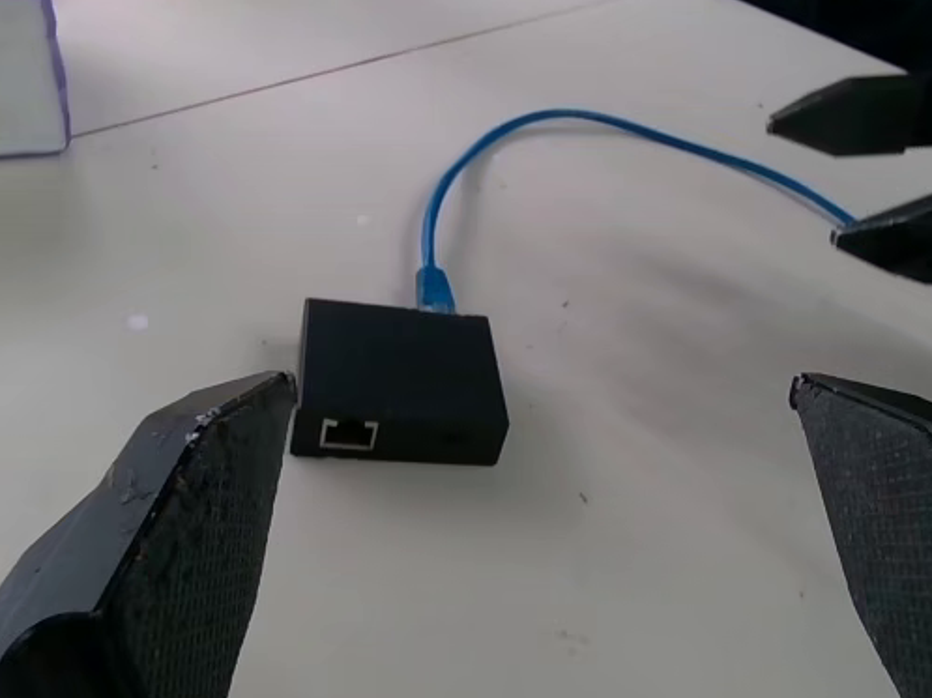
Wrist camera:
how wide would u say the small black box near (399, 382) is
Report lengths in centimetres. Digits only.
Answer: 5.3
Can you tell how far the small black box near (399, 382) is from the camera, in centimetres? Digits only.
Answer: 19.4
